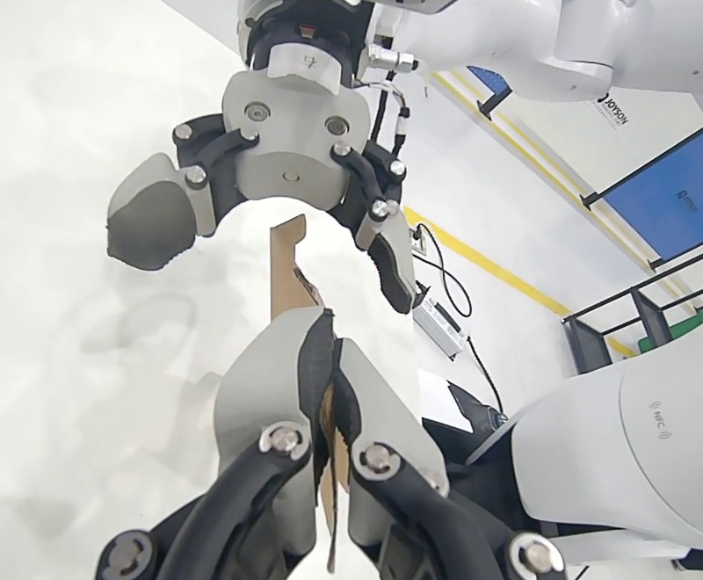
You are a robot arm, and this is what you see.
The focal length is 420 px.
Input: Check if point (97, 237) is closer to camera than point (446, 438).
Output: Yes
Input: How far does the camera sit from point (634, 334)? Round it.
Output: 109 in
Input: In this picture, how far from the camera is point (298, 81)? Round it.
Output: 8 in
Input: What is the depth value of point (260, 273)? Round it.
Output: 17 in
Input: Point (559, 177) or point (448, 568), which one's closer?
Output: Point (448, 568)
